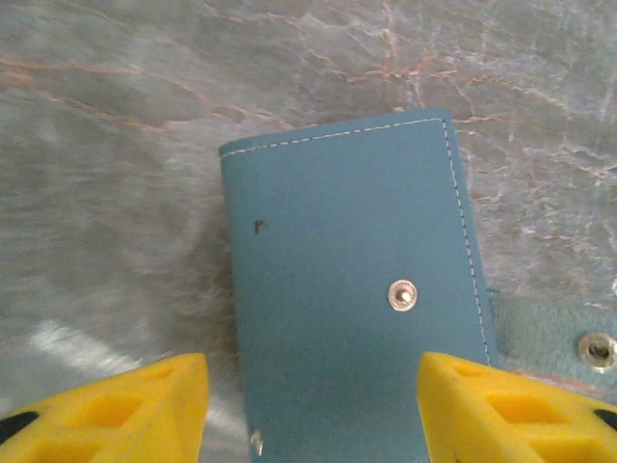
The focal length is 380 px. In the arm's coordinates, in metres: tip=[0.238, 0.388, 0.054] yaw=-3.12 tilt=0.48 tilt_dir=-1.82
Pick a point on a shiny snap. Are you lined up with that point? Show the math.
Shiny snap: at (401, 293)
Spot straight below the gripper: (308, 355)
Offset right in the image ≈ 0.026 m
Offset up in the image ≈ 0.016 m
Image right, in the arm's axes = (cos(yaw), sin(yaw)) = (cos(-3.12), sin(-3.12)) = (-1.000, -0.022)
Image up, in the arm's axes = (-sin(yaw), cos(yaw)) = (0.022, -1.000)
Move = offset right × image right + offset up × image up = 0.026 × (-1.000, -0.022) + 0.016 × (0.022, -1.000) = (-0.026, -0.017) m
New position = tip + move = (0.238, 0.388) + (-0.026, -0.017) = (0.212, 0.371) m
Distance to move = √((-0.026)² + (-0.017)²) = 0.031 m
Lined up (within 0.02 m)? 0.031 ≥ 0.02, so no
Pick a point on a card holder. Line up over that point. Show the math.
Card holder: at (359, 279)
Spot straight below the gripper: (308, 355)
Offset right in the image ≈ 0.014 m
Offset up in the image ≈ 0.021 m
Image right, in the arm's axes = (cos(yaw), sin(yaw)) = (cos(-3.12), sin(-3.12)) = (-1.000, -0.022)
Image up, in the arm's axes = (-sin(yaw), cos(yaw)) = (0.022, -1.000)
Move = offset right × image right + offset up × image up = 0.014 × (-1.000, -0.022) + 0.021 × (0.022, -1.000) = (-0.014, -0.021) m
New position = tip + move = (0.238, 0.388) + (-0.014, -0.021) = (0.224, 0.367) m
Distance to move = √((-0.014)² + (-0.021)²) = 0.025 m
Lined up to begin with (within 0.02 m)? 0.025 ≥ 0.02, so no
